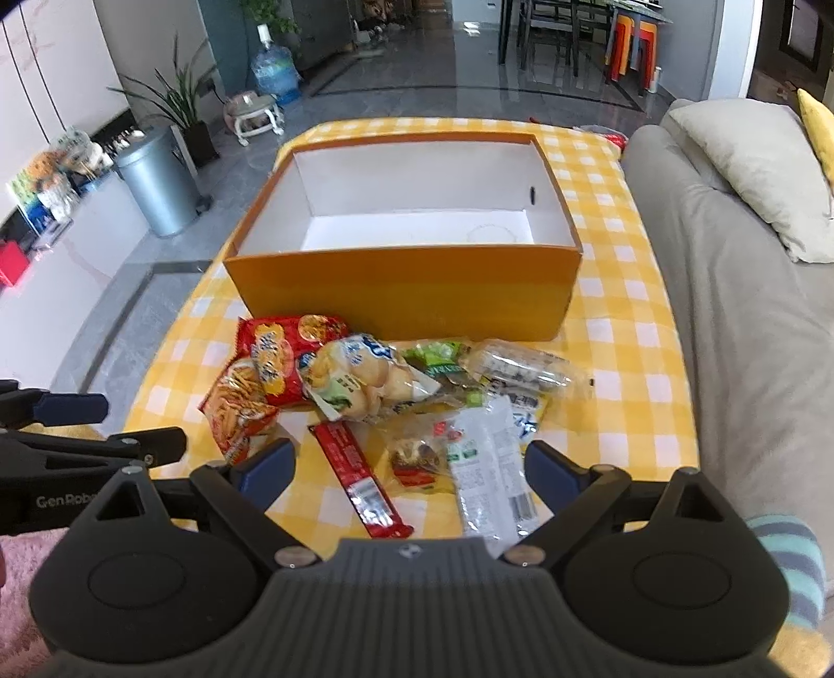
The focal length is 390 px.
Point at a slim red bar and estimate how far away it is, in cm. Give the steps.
Pixel: (360, 480)
Edges: (345, 491), (373, 473)
Size in pixels = sqrt((373 - 345)**2 + (491 - 473)**2) = 33 px
Actual size ~ 2.6 cm
Depth = focal length * actual size / size in pixels = 390 * 2.6 / 33 = 30.7 cm
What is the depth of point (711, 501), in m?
0.063
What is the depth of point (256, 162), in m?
1.554
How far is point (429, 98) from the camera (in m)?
1.838
